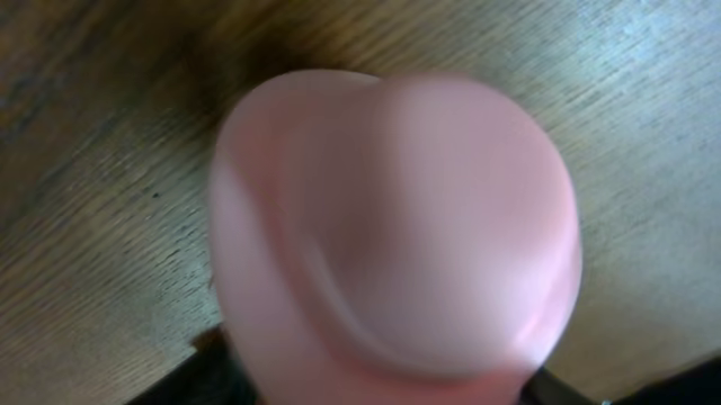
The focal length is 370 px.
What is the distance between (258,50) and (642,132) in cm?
10.5

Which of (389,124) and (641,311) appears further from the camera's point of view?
(641,311)

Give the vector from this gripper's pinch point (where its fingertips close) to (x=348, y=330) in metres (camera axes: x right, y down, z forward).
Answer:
(-0.001, -0.013, -0.035)

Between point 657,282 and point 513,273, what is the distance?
141 millimetres

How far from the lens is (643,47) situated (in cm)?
8.6

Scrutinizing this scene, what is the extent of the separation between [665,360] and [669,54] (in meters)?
0.21

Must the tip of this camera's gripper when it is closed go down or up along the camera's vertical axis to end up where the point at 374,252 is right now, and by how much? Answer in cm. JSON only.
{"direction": "up", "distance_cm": 2.6}

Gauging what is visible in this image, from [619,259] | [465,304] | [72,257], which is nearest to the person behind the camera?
[465,304]

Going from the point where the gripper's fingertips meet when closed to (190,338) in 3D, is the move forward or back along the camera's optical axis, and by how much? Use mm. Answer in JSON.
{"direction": "forward", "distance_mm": 25}

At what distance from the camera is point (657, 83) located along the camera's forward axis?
3.69 inches

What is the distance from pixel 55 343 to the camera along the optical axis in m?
0.11

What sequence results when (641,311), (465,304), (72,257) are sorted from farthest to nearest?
(641,311) > (72,257) > (465,304)

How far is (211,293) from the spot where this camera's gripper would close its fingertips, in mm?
47

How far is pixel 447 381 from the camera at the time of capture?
0.208 feet

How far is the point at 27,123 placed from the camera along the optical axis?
0.07 meters

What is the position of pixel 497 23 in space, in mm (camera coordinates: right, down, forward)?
(28, -38, 77)

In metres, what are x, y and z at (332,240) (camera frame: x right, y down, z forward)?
(-0.005, 0.006, 0.060)

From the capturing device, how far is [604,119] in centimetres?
9.8

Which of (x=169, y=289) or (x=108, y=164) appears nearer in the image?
(x=108, y=164)

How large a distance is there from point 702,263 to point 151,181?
209 mm

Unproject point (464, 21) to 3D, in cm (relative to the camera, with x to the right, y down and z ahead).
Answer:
(2.1, -3.8, 7.5)

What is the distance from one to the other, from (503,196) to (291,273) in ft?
0.13

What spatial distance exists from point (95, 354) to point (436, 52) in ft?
0.45

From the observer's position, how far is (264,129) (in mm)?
66

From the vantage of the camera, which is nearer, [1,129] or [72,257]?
[1,129]

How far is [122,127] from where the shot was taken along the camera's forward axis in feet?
0.25

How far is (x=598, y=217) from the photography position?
0.402ft
